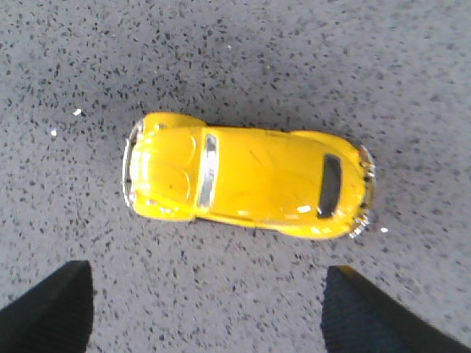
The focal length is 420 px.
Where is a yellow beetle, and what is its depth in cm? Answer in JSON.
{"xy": [298, 183], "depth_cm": 16.6}
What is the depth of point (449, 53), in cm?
19.7
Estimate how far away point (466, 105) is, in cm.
19.7
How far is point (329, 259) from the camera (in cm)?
20.0
